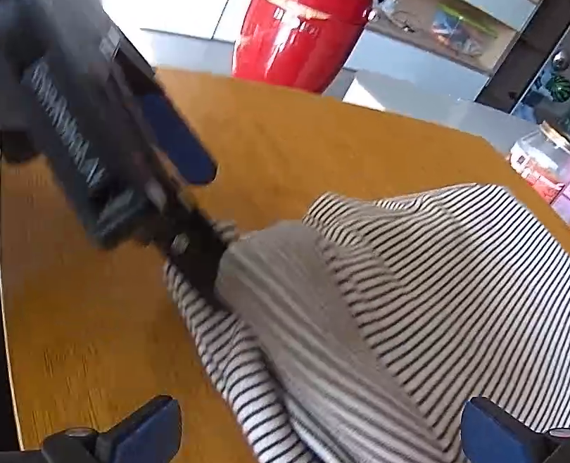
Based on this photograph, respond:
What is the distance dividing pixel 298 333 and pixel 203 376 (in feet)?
0.196

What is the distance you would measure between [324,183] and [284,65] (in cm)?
79.5

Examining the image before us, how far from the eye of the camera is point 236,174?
1.064ft

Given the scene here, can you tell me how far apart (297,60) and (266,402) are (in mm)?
1002

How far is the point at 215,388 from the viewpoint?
0.654ft

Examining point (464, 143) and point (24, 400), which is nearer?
point (24, 400)

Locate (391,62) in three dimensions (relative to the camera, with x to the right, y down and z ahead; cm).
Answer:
(51.2, -84.2, 247.2)

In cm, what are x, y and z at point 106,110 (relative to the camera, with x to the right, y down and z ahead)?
(-4.5, -3.1, 12.5)

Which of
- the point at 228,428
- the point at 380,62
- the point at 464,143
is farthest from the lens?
the point at 380,62

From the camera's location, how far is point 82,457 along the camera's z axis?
82mm

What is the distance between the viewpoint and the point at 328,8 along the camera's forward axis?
1000 millimetres

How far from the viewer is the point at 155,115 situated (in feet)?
0.817

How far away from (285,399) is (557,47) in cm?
350.5

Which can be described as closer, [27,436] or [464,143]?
[27,436]

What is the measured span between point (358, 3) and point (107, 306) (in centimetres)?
98.2

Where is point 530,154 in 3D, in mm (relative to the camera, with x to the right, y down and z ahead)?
(408, -137, 810)

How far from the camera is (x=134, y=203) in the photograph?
0.123 m

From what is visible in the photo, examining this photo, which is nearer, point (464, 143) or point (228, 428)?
point (228, 428)

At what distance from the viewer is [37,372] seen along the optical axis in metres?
0.171

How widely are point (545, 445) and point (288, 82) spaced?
108.5 centimetres

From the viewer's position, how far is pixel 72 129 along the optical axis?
119 mm

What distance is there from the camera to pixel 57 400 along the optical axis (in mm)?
167

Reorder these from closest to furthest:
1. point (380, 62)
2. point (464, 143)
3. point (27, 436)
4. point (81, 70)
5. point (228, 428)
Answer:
point (81, 70)
point (27, 436)
point (228, 428)
point (464, 143)
point (380, 62)
